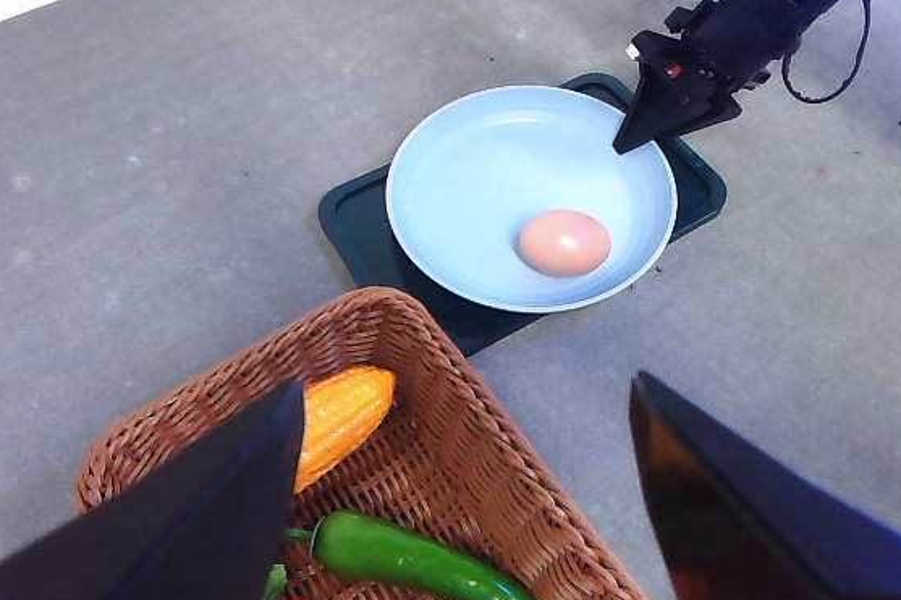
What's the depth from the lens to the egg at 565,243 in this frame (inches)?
Estimated at 19.2 in.
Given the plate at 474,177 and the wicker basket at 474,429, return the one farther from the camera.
The plate, by depth.
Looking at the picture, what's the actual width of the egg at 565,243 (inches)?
Roughly 2.5 in.
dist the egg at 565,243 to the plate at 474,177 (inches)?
About 4.1 in apart.
